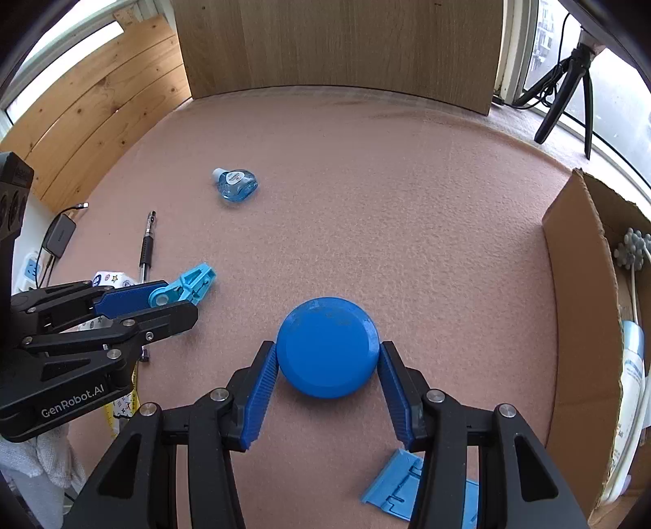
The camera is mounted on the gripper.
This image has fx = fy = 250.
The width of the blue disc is 45 mm.
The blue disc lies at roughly 104 mm from the camera.
